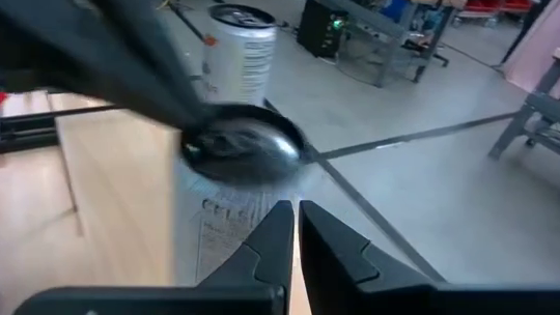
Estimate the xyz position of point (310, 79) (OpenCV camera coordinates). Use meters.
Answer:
(0.271, -0.703, 3.052)

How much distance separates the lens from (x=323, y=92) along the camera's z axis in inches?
113.62

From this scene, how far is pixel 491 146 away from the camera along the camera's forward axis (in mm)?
2677

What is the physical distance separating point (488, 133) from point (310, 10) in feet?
6.507

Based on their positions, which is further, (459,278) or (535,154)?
(535,154)

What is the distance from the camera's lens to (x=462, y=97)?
3390 mm

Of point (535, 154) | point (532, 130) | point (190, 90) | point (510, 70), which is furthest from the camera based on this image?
point (510, 70)

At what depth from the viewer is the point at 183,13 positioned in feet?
12.329

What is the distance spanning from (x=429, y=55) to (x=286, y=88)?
159.8 centimetres

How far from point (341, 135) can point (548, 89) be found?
1.343 m

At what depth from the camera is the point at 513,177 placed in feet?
7.789

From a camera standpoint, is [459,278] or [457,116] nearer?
[459,278]

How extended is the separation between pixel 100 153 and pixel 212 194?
0.264m

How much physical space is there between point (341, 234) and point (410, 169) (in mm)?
2297

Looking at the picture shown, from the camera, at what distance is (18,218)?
1.379 feet

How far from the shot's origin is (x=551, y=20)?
11.970 feet

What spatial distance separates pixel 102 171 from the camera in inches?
12.47

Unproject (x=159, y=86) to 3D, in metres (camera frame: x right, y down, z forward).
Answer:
(-0.041, -0.024, 0.114)

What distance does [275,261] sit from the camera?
0.066 m

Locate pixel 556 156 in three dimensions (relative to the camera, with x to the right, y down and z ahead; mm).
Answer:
(2197, -3, 2725)

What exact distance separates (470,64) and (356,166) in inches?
124.44

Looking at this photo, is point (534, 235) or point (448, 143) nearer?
point (534, 235)

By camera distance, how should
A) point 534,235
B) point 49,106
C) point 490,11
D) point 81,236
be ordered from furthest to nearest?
point 490,11 > point 534,235 > point 49,106 > point 81,236
